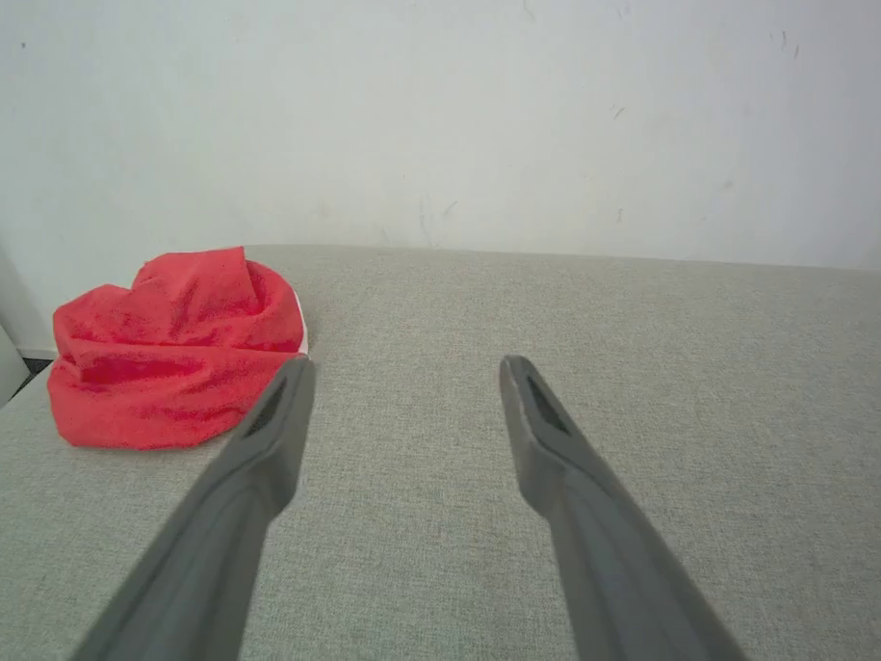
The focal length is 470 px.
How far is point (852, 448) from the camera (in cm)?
26.3
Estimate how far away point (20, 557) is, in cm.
24.2
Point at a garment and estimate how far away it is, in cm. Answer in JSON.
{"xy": [177, 344], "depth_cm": 29.5}
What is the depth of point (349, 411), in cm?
30.2
